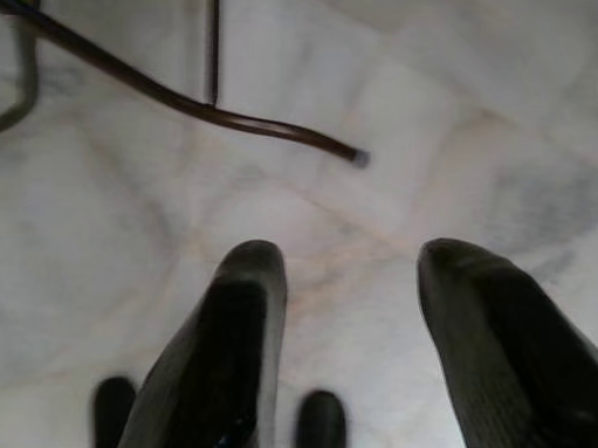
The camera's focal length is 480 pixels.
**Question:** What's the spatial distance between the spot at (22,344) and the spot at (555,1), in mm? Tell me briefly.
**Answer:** Measured in 3D, the distance from the spot at (22,344) to the spot at (555,1) is 1054 mm.

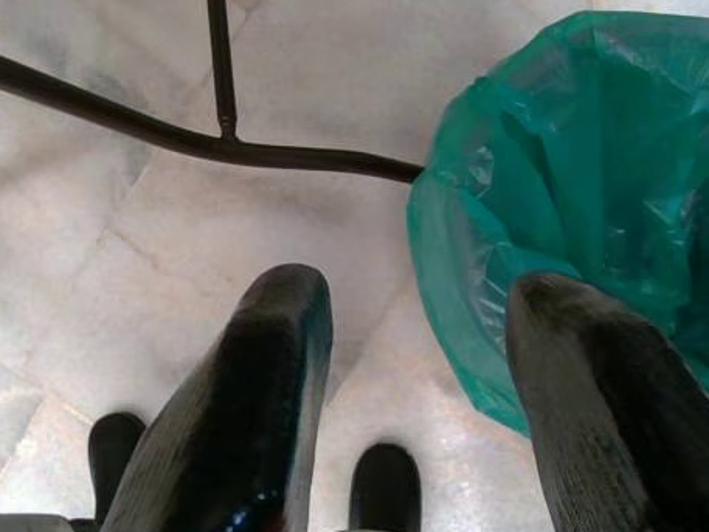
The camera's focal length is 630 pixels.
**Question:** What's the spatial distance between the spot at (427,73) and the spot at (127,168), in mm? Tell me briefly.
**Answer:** Measured in 3D, the distance from the spot at (427,73) to the spot at (127,168) is 358 mm.

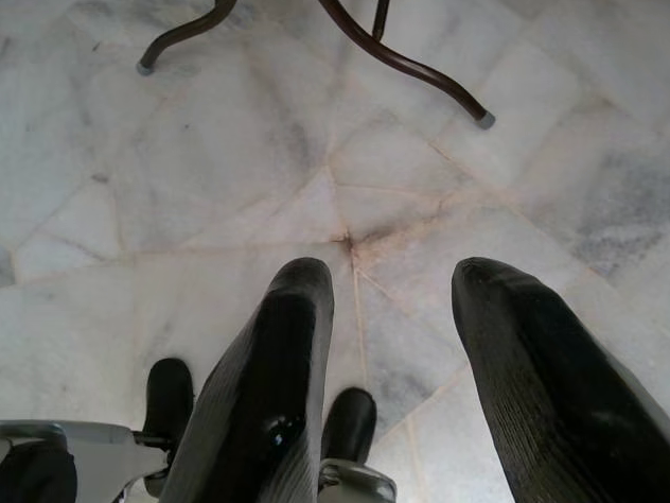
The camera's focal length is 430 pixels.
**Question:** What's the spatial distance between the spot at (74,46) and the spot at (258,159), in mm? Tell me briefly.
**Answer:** Measured in 3D, the distance from the spot at (74,46) to the spot at (258,159) is 484 mm.

